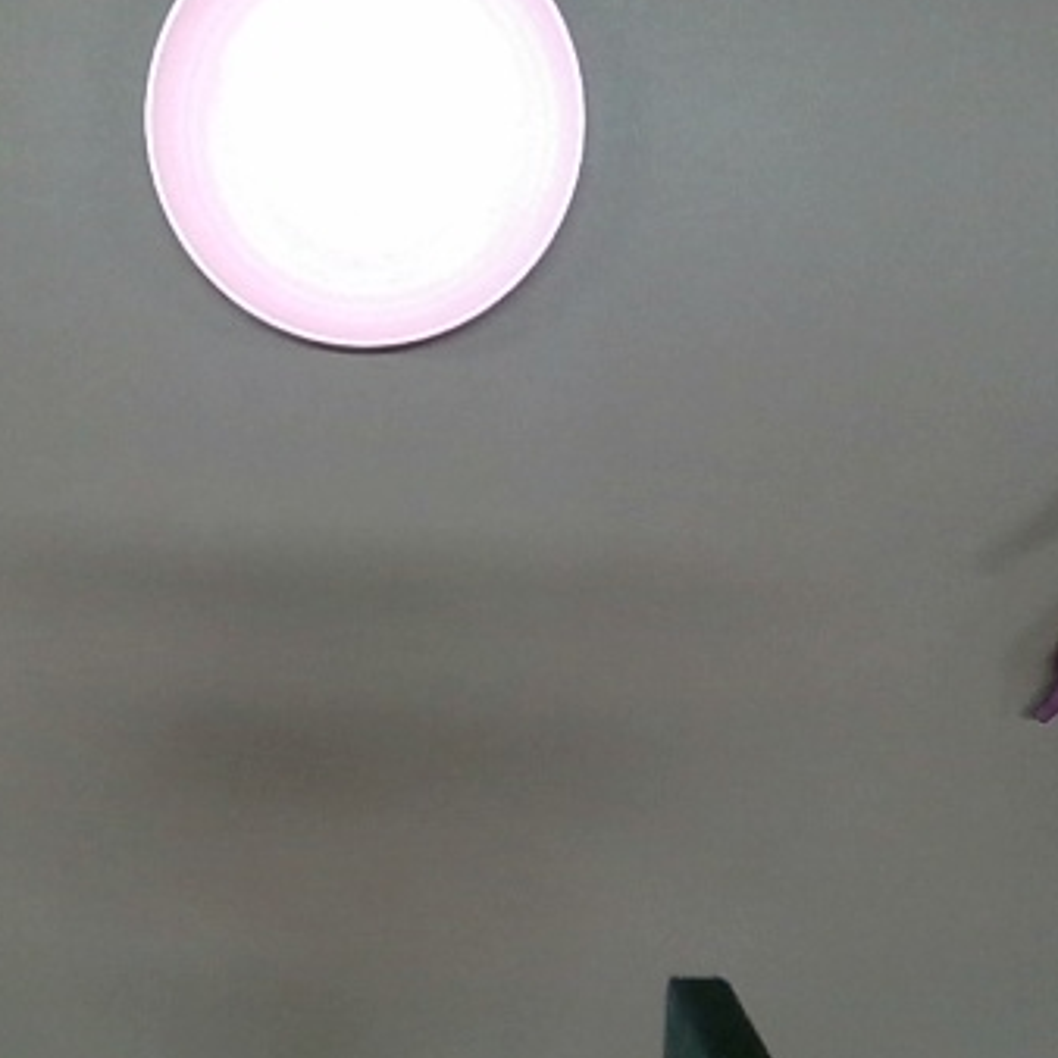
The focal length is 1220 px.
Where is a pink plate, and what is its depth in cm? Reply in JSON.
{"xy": [361, 120], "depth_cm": 55.5}
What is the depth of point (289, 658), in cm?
61.7
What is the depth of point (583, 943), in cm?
64.6
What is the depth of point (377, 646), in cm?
61.5
